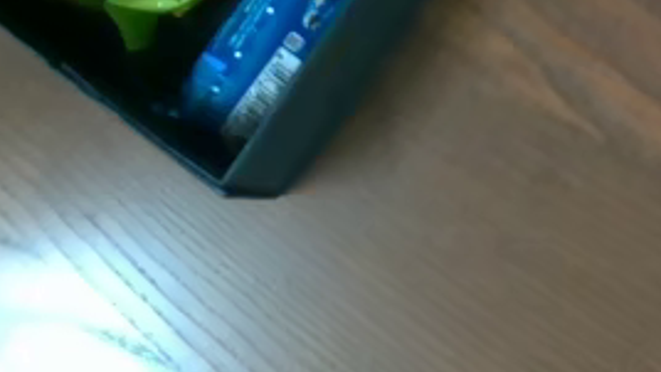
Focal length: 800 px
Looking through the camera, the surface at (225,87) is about 30.2 centimeters away.
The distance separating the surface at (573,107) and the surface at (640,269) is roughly 6.5 centimeters.
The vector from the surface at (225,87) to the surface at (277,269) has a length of 8.6 centimeters.
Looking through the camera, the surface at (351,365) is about 33.7 centimeters away.
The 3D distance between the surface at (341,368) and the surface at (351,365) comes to 0.4 centimeters.
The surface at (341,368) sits 33.8 centimeters from the camera.
